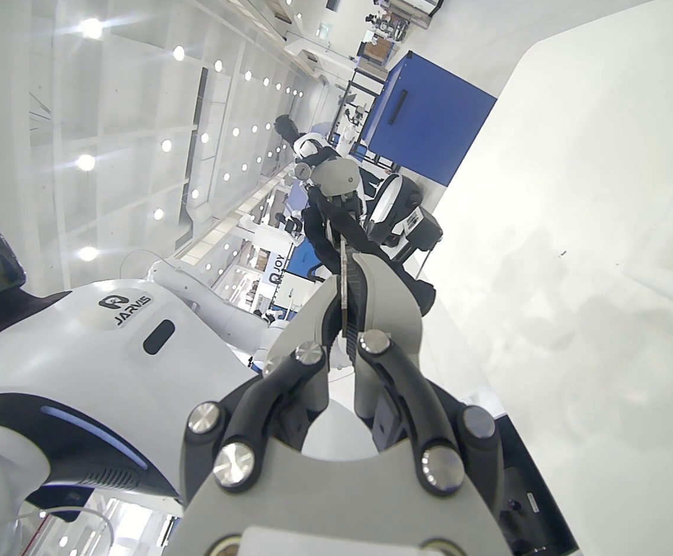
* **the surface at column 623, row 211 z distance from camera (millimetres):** 326
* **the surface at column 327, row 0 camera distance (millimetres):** 5488
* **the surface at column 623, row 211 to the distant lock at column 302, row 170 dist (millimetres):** 388
